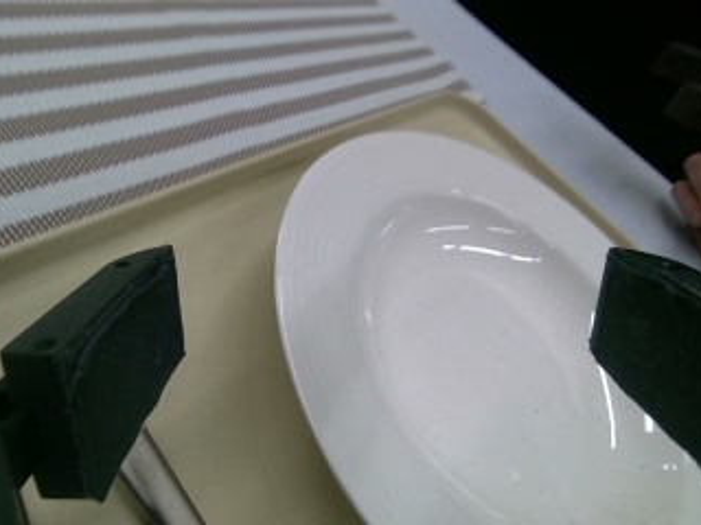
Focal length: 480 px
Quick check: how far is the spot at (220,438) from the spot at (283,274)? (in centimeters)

5.1

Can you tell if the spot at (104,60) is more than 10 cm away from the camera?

Yes

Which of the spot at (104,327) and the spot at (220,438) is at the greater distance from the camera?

spot at (220,438)

